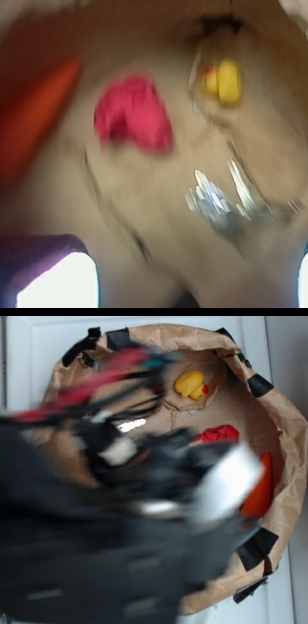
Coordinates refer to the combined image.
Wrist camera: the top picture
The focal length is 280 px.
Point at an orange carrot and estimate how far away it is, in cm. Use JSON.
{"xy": [17, 131], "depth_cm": 17.5}
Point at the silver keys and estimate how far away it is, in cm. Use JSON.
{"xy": [224, 196], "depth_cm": 21.7}
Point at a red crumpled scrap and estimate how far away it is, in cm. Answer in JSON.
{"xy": [133, 114], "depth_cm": 17.7}
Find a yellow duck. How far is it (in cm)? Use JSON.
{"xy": [221, 82], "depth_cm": 20.9}
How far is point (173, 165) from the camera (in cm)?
21.5
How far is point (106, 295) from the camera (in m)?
0.184
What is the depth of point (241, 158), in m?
0.227
